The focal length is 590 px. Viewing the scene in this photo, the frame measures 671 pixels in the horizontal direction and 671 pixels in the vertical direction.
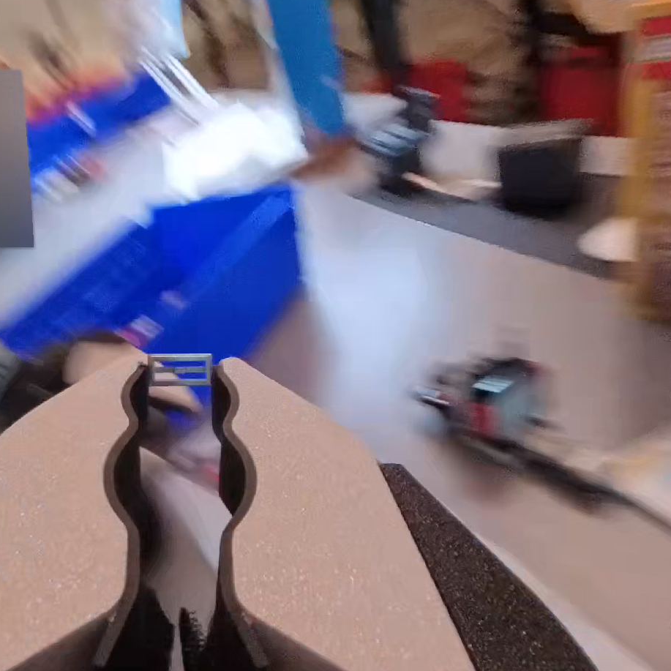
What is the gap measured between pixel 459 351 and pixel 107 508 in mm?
417

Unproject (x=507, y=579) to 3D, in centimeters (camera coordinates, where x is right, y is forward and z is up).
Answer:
(2.1, 8.1, -3.2)

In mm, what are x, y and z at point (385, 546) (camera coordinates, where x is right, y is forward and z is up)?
(6, 82, -30)

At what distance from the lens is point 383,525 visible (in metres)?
0.086

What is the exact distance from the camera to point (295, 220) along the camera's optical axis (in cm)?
57.5

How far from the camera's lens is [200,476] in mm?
422

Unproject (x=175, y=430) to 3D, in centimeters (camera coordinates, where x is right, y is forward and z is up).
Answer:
(-13.6, 47.1, -8.1)

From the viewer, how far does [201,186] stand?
0.873 m

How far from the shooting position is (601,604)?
0.980 ft

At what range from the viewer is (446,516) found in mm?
90

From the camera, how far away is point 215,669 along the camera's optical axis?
287 mm

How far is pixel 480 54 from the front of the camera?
350.5 cm

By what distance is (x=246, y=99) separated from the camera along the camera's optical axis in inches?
54.27
